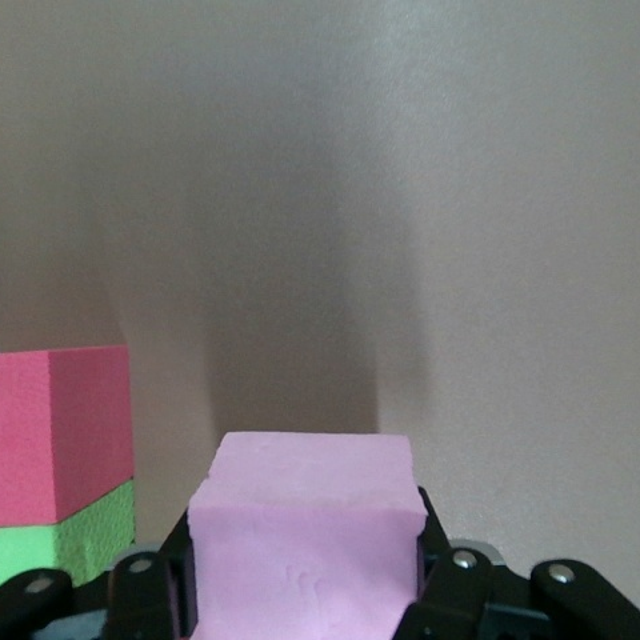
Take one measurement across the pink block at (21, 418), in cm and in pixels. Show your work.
True size ~ 5.7 cm
Endpoints: (18, 354), (27, 525)
Size in pixels = sqrt((27 - 18)**2 + (525 - 354)**2) = 171 px
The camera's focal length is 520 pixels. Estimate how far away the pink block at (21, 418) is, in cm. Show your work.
Depth = focal length * true size / size in pixels = 520 * 5.7 / 171 = 17.3 cm
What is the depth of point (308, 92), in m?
0.23
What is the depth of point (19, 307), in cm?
23.6
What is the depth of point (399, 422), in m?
0.23
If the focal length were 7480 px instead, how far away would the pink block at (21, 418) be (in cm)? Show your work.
Depth = focal length * true size / size in pixels = 7480 * 5.7 / 171 = 249.3 cm
